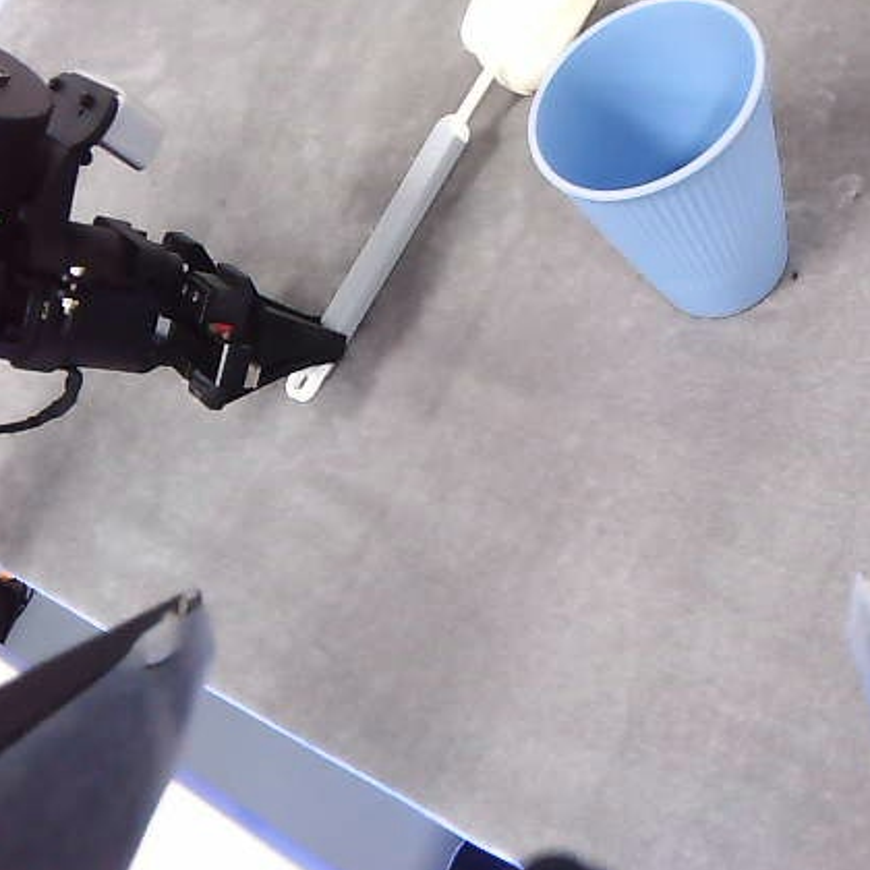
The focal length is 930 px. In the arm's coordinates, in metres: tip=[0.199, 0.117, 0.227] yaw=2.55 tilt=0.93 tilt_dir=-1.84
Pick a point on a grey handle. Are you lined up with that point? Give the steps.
Grey handle: at (448, 137)
Where the gripper would land if lowered vertically: (793, 806)
Gap right in the image: about -0.133 m
Gap up in the image: about 0.327 m
Image right, in the arm's axes = (cos(yaw), sin(yaw)) = (cos(2.55), sin(2.55)) = (-0.830, 0.558)
Image up, in the arm's axes = (-sin(yaw), cos(yaw)) = (-0.558, -0.830)
Move = gap right * image right + gap up * image up = -0.133 * (-0.830, 0.558) + 0.327 * (-0.558, -0.830) = (-0.072, -0.346) m
Target = tip + move = (0.199, 0.117) + (-0.072, -0.346) = (0.127, -0.229) m
Length of the move = sqrt((-0.072)^2 + (-0.346)^2) = 0.353 m
Lined up (within 0.02 m)? 0.353 >= 0.02, so no
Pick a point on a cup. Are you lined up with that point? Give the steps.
Cup: at (651, 119)
Where the gripper would land if lowered vertically: (793, 806)
Gap right in the image: about -0.014 m
Gap up in the image: about 0.246 m
Image right, in the arm's axes = (cos(yaw), sin(yaw)) = (cos(2.55), sin(2.55)) = (-0.830, 0.558)
Image up, in the arm's axes = (-sin(yaw), cos(yaw)) = (-0.558, -0.830)
Move = gap right * image right + gap up * image up = -0.014 * (-0.830, 0.558) + 0.246 * (-0.558, -0.830) = (-0.126, -0.212) m
Target = tip + move = (0.199, 0.117) + (-0.126, -0.212) = (0.073, -0.095) m
Length of the move = sqrt((-0.126)^2 + (-0.212)^2) = 0.247 m
Lined up (within 0.02 m)? 0.247 >= 0.02, so no
